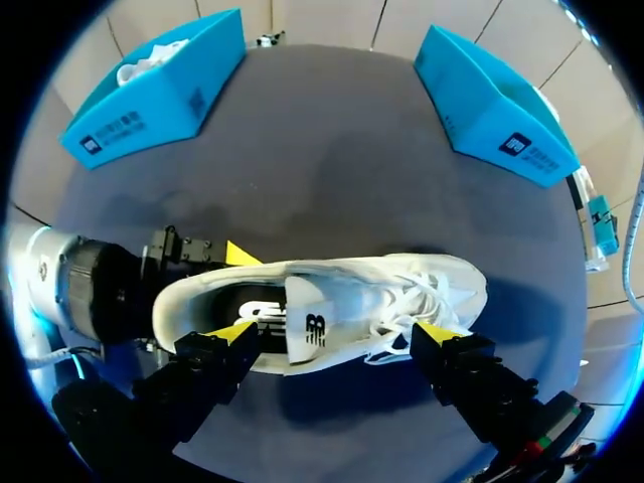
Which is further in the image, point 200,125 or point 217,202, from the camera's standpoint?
point 200,125

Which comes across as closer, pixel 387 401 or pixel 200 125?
pixel 387 401

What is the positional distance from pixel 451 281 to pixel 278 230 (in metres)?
0.18

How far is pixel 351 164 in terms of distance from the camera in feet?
0.83

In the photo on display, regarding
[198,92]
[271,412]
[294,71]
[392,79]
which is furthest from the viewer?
[392,79]

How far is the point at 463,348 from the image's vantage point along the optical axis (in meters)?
0.07

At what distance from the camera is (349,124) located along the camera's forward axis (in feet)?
0.88

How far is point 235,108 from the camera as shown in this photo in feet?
0.84

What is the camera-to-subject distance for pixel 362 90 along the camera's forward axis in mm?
296

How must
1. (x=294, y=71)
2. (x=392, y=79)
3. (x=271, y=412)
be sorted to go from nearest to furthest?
(x=271, y=412) < (x=294, y=71) < (x=392, y=79)

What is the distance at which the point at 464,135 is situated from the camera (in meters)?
0.25

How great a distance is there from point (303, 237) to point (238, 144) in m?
0.16

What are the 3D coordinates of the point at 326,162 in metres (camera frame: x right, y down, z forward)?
(-0.012, -0.106, 0.249)

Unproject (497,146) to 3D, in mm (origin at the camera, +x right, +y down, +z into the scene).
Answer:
(271, -170, 249)

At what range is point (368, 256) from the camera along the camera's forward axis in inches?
8.97

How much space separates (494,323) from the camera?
22.9cm

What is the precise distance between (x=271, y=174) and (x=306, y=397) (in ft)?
0.84

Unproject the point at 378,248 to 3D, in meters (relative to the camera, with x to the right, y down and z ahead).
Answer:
(0.047, 0.000, 0.231)

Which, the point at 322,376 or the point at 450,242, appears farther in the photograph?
the point at 450,242

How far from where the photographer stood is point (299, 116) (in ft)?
0.86

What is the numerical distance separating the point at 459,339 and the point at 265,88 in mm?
412

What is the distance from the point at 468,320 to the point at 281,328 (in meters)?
0.17

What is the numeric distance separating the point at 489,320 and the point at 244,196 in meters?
0.36
